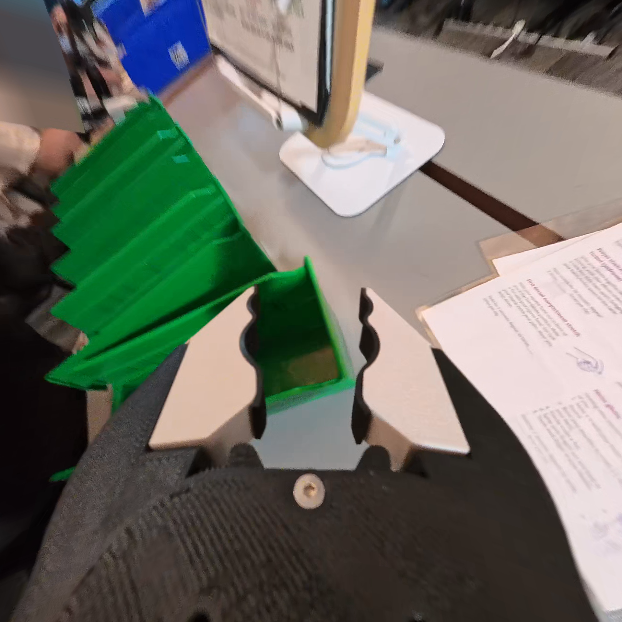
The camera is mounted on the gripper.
> Let me know the depth of the spot at (496, 107). Tell me briefly.
32.0 cm from the camera.
> Which lies at the greater depth: the spot at (122, 45) or the spot at (599, 321)? Tell me briefly.
the spot at (122, 45)
> depth of the spot at (290, 406) relative to the spot at (299, 87), how much more
Answer in a sentence.
It's 7.0 cm farther away.
> What's the range from the camera to the spot at (489, 16)? Answer in a sentence.
The depth is 141.6 cm.
> Estimate depth: the spot at (621, 131). Tell me briefly.
25.5 cm or so.
> How far from the spot at (496, 107) is the spot at (621, 131)? Tell me briefly.
Somewhere around 12.4 cm.
